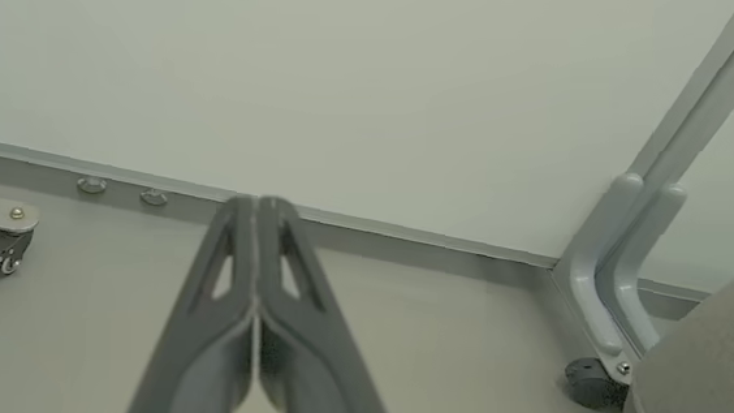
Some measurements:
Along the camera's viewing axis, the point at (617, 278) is 922 mm out.
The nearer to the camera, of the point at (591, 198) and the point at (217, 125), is the point at (217, 125).
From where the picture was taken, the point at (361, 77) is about 716 mm away.
